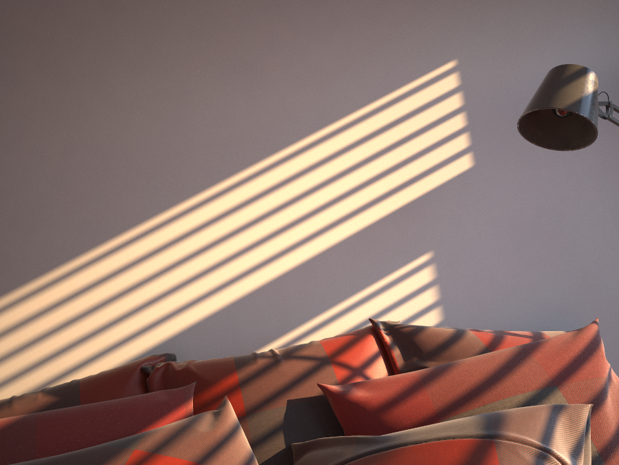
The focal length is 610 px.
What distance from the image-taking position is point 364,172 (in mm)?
2052

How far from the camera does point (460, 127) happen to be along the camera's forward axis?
212 centimetres

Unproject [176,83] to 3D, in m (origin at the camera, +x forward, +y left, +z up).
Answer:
(2.01, 0.43, 0.48)

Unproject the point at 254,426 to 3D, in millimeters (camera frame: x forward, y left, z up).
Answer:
(1477, 137, -479)

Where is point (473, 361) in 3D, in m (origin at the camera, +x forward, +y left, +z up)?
(1.48, -0.40, -0.32)

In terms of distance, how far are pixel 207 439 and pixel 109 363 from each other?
68 centimetres

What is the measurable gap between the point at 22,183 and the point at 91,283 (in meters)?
0.38

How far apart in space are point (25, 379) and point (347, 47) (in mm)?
1479

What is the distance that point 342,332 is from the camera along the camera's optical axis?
1961 millimetres

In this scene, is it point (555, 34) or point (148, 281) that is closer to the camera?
point (148, 281)

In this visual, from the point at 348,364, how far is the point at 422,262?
1.77 ft

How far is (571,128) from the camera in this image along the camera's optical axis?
1.65 metres

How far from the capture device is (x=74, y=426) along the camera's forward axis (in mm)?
1347

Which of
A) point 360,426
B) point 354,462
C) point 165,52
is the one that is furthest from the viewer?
point 165,52

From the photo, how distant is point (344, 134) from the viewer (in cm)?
206

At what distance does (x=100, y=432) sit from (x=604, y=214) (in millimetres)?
1776

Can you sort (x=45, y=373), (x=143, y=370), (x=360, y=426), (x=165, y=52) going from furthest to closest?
1. (x=165, y=52)
2. (x=45, y=373)
3. (x=143, y=370)
4. (x=360, y=426)

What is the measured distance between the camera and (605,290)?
211 centimetres

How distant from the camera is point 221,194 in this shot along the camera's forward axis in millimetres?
1974

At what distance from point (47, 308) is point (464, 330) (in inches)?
49.5

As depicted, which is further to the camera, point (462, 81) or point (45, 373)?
point (462, 81)

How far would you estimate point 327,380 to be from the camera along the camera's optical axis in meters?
1.59
